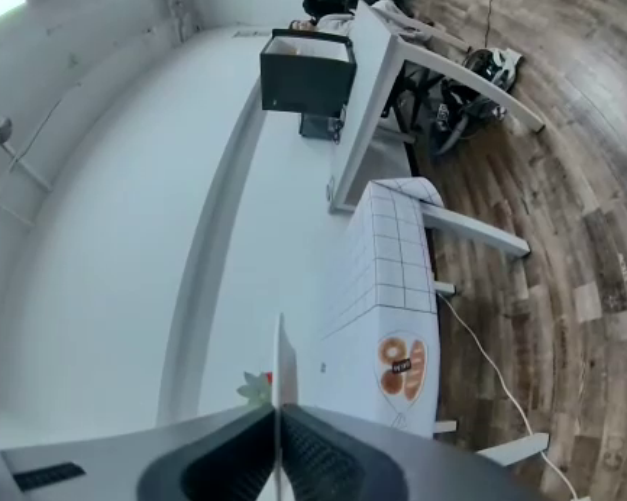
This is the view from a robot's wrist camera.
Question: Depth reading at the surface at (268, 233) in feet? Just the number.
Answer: 4.2

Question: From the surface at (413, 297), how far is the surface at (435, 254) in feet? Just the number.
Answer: 3.8

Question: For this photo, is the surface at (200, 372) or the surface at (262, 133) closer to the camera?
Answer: surface at (200, 372)

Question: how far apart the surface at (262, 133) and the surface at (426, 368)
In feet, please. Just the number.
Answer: 6.0

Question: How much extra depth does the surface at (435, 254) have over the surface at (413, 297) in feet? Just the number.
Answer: 3.3

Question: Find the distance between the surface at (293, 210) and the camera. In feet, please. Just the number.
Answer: 4.5

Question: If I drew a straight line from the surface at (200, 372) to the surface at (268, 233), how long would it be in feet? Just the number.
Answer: 2.9

